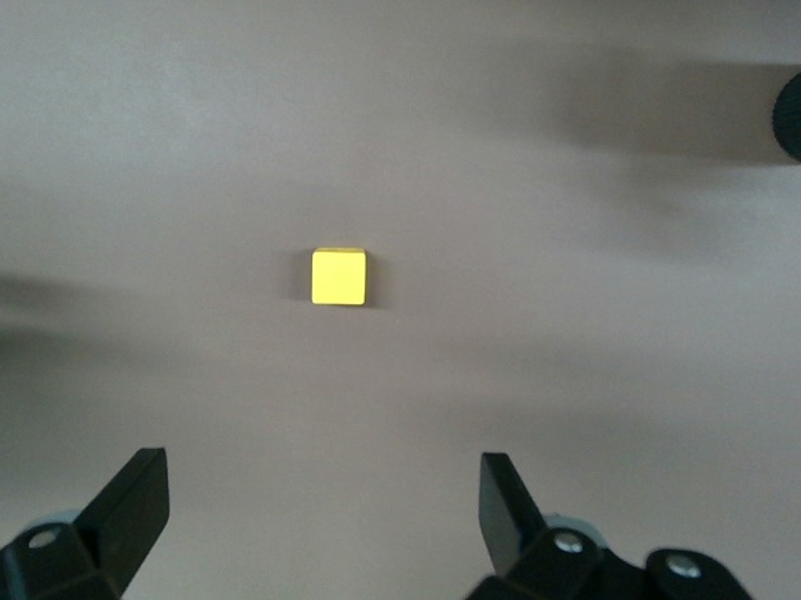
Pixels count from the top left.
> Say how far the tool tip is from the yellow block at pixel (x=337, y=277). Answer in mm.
337 mm
